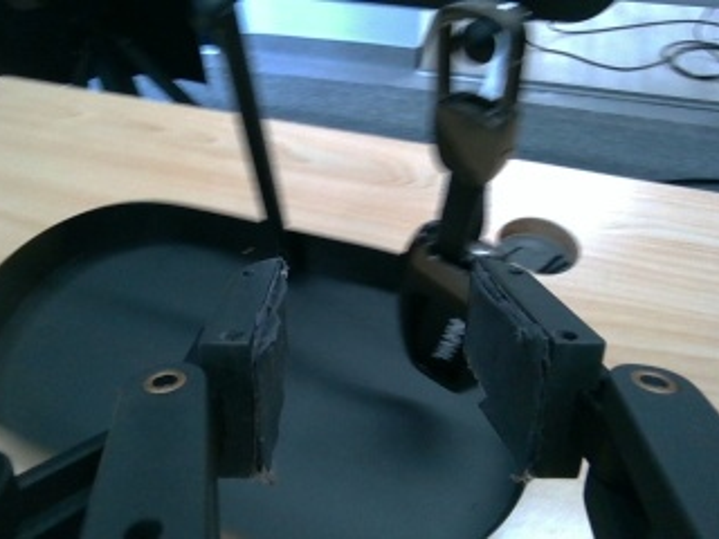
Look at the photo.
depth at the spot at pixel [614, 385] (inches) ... 2.7
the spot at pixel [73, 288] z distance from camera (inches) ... 11.6
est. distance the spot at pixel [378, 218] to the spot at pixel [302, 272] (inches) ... 2.8
